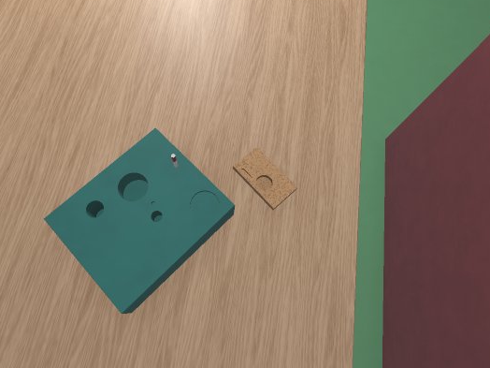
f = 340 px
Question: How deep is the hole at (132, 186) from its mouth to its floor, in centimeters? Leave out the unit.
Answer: 3.0

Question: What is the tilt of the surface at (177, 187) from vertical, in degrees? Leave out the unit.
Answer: 90

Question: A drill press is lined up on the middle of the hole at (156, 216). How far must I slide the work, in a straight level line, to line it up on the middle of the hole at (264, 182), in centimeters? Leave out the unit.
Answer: 16.9

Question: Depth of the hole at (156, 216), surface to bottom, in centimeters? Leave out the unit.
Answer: 2.5

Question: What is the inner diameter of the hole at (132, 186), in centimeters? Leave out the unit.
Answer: 4.3

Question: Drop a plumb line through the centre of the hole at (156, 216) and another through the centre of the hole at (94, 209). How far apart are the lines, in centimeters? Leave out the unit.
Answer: 8.7

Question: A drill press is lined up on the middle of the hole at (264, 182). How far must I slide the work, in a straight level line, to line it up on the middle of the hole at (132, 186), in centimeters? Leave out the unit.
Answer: 19.4

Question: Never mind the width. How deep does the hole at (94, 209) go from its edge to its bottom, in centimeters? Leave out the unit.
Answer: 4.3

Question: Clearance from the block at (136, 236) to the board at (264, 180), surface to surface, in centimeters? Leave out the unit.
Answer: 5.0

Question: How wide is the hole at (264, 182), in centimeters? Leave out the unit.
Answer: 2.6

